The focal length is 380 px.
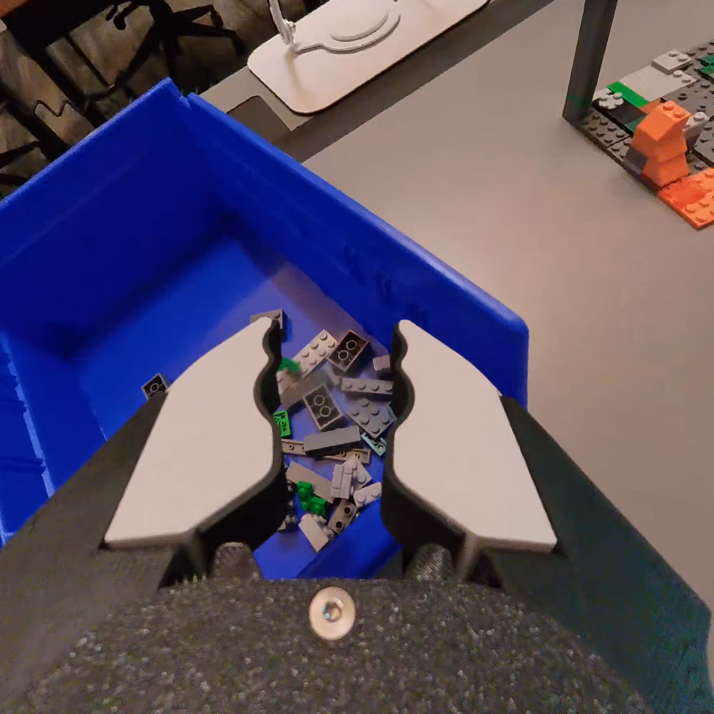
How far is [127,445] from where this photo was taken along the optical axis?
2.96 inches

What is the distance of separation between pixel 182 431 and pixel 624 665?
8.0 cm

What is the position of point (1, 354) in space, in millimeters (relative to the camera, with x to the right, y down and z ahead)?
(-236, -2, 237)

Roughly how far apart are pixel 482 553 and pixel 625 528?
0.084 ft

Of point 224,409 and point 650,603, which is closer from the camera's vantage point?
point 650,603

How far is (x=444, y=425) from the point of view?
0.085 m

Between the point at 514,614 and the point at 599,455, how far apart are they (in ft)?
0.572

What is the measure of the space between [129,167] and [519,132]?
0.286 metres

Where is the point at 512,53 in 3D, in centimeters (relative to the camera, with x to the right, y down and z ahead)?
(13.1, -25.9, 32.7)

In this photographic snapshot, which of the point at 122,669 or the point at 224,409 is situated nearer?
the point at 122,669

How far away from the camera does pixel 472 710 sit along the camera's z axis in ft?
0.140

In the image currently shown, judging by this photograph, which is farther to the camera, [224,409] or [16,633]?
[224,409]

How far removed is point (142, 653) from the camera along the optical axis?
44mm

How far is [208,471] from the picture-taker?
7.1cm

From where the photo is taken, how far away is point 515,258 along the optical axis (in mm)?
249

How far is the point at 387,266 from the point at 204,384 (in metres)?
0.100

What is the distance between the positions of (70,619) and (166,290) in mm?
296

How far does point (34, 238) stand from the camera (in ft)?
0.799

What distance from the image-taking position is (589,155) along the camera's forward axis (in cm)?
26.7

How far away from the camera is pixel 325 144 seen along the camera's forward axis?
0.336 meters

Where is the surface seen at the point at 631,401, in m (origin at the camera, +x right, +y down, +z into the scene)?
(0.138, 0.022, 0.201)
